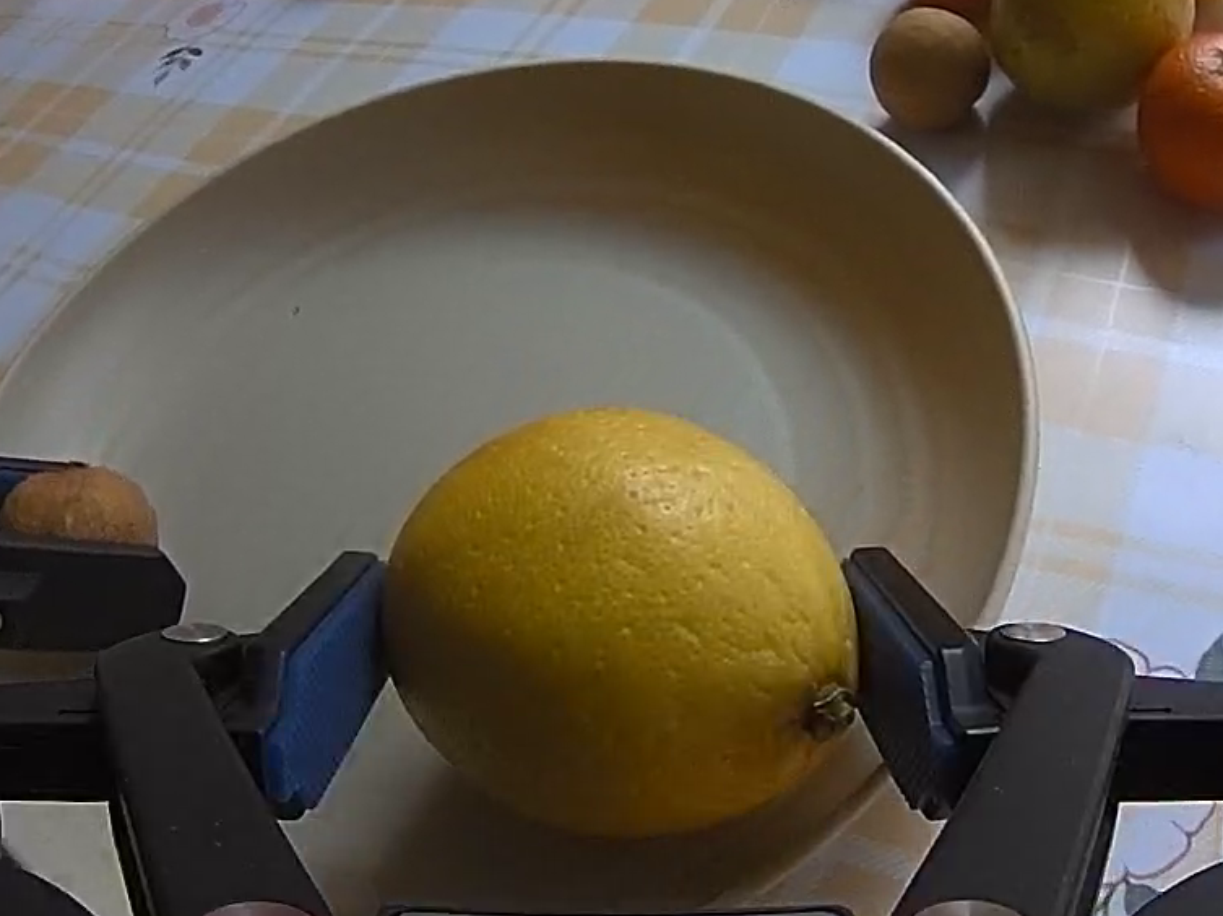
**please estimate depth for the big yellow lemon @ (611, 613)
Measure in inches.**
about 4.6 in

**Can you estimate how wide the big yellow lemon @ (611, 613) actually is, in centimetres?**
about 5.0 cm

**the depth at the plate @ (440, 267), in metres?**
about 0.264 m

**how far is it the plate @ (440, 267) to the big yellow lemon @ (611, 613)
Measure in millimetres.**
about 156 mm

